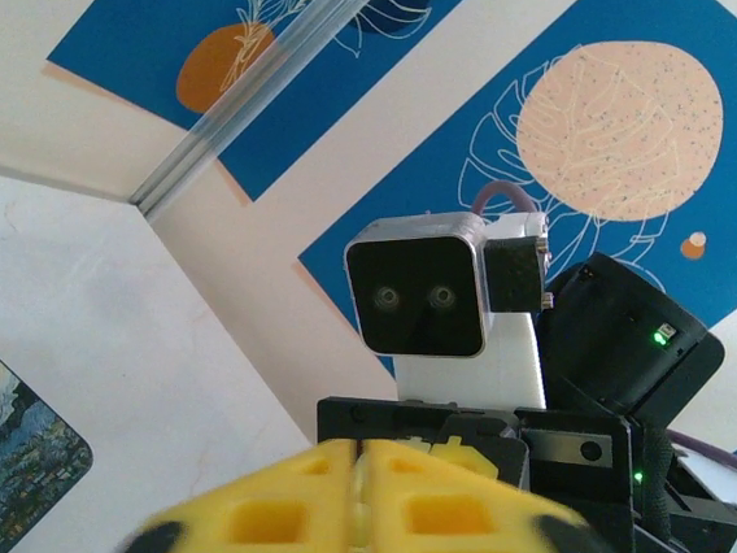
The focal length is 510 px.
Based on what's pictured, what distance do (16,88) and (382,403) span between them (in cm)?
56.1

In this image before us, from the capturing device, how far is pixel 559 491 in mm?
164

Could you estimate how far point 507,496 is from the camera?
0.228 feet

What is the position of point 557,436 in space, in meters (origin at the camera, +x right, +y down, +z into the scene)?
(0.060, 0.051, 0.163)

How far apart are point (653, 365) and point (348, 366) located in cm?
54.8

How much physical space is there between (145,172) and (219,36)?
0.239 metres

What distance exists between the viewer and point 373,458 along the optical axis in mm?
81

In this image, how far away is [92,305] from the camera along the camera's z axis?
50.9 cm

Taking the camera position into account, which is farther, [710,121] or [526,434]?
[710,121]

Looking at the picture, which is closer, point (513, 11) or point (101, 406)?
point (101, 406)

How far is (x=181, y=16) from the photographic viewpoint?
0.591 m

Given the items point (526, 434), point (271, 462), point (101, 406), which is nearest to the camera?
point (526, 434)

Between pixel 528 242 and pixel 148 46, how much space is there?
1.952ft

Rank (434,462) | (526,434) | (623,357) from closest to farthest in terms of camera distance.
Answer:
(434,462)
(526,434)
(623,357)

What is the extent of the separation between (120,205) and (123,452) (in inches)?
16.02

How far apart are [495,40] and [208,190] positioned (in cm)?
47.5

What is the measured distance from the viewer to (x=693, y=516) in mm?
231

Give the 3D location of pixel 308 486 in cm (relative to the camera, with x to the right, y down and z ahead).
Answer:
(-0.9, 3.0, 7.3)

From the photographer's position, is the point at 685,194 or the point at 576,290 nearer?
the point at 576,290

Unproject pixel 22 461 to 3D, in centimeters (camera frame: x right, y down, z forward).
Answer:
(-18.0, 9.6, 25.6)

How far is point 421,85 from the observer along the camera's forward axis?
0.724 metres

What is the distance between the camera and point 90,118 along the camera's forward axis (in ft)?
2.019

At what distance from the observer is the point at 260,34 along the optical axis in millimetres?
707
